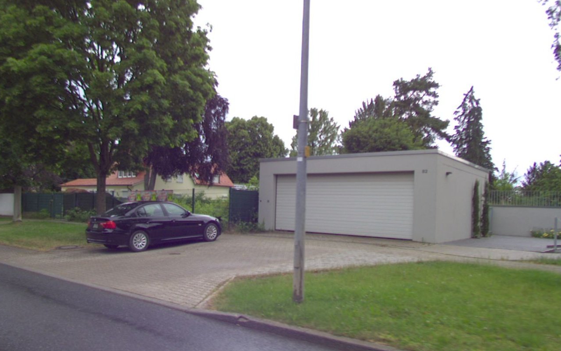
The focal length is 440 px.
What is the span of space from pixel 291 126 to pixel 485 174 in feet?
58.2

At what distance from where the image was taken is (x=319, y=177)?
17.9 metres

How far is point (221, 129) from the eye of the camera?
4397 cm

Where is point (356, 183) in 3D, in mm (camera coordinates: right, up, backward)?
(2840, -313, -16937)

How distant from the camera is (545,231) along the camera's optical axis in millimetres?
21852

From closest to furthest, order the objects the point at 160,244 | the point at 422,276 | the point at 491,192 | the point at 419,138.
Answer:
the point at 422,276, the point at 160,244, the point at 491,192, the point at 419,138

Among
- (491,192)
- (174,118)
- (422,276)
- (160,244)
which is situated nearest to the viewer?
(422,276)

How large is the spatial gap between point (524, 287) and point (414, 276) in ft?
5.73

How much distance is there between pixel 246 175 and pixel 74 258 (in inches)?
2312

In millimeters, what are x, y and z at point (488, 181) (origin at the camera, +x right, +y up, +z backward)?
(9251, -294, -20503)

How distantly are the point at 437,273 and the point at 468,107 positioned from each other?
167 feet

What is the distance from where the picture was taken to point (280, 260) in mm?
10916

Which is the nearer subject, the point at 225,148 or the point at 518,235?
the point at 518,235

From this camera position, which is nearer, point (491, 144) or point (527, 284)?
point (527, 284)

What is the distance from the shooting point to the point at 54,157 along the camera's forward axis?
17.0 meters

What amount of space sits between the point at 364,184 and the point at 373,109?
1524 inches

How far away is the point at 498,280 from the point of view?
7.38 meters

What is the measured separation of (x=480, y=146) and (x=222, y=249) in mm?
51036

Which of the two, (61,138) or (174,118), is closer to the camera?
(61,138)

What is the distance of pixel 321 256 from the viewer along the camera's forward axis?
11644mm

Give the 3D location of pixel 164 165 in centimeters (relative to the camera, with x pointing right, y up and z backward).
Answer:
(-1145, 93, -4214)

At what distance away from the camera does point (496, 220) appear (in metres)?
23.0

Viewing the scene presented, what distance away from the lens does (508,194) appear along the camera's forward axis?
23038mm
